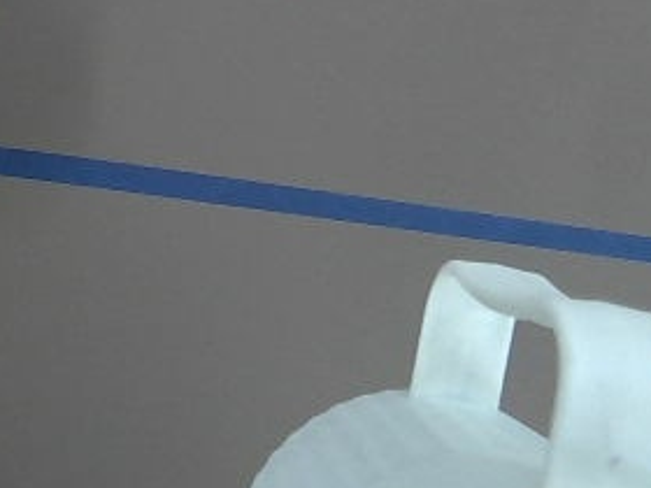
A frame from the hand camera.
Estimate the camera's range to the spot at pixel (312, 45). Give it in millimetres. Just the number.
390

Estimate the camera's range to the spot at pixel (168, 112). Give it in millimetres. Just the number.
377

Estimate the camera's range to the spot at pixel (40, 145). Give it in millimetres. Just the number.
365

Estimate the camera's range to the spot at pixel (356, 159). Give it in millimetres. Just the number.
401

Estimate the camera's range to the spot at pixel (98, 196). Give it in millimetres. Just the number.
373

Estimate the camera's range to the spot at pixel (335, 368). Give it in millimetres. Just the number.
409

